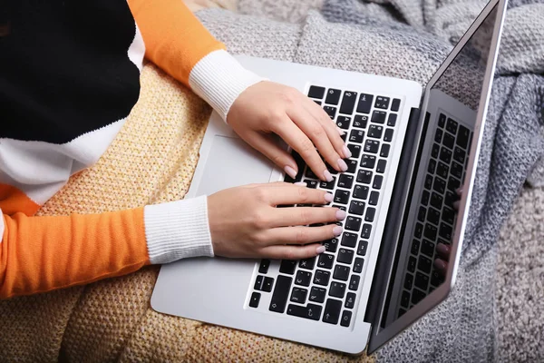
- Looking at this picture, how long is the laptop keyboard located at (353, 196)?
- ~26.0 centimeters
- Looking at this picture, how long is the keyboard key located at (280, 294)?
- ~4.0 centimeters
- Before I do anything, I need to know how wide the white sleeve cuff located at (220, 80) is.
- ~8.8 centimeters
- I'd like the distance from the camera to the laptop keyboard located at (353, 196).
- ~96.9 centimeters
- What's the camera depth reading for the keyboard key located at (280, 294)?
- ~93.3 centimeters
